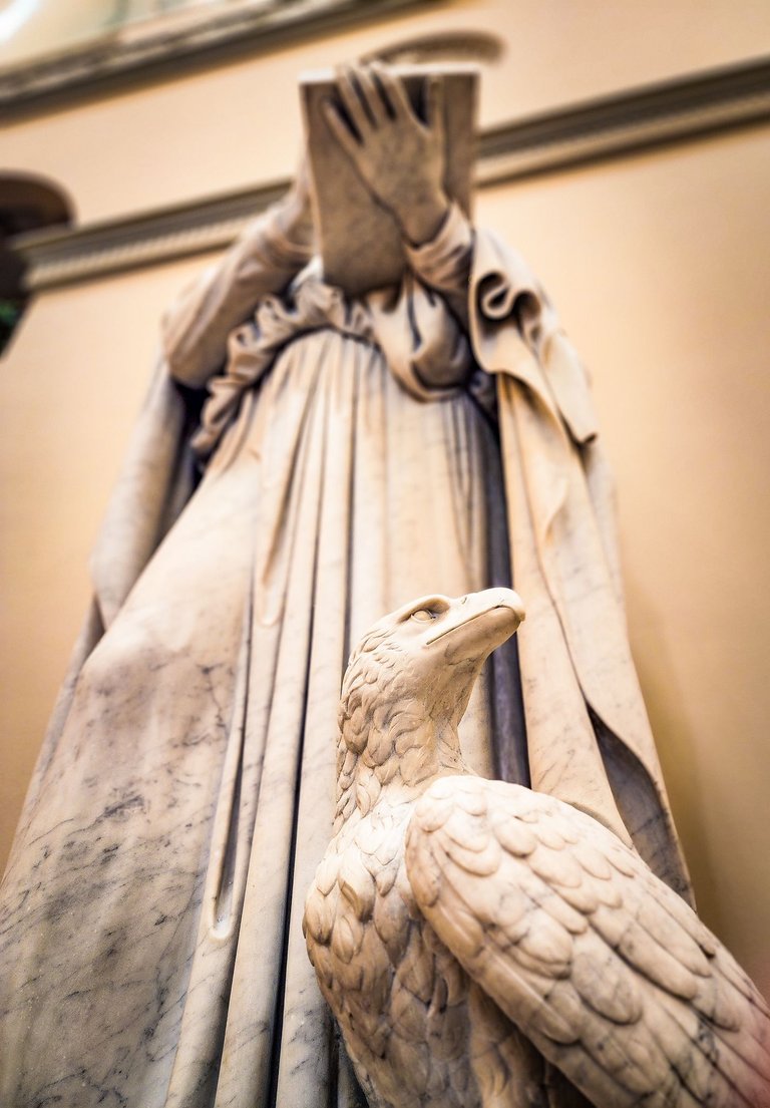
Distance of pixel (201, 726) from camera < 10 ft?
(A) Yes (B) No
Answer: A
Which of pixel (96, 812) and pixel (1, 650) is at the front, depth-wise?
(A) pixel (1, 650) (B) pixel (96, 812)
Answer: B
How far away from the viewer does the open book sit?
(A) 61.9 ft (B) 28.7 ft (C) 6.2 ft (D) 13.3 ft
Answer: C
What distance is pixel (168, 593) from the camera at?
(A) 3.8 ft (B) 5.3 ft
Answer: B
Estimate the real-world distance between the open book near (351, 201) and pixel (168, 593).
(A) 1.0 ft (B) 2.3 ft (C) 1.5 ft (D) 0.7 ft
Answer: B
